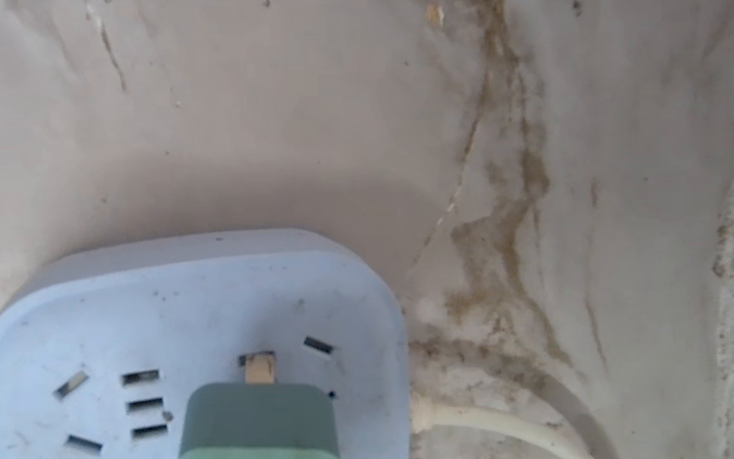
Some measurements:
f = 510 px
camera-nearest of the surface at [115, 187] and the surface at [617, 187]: the surface at [115, 187]
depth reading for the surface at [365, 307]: 11.6 cm
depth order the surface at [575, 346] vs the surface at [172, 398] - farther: the surface at [575, 346]
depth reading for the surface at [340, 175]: 13.8 cm
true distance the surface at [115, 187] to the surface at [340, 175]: 5.7 cm
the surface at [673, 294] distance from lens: 18.4 cm
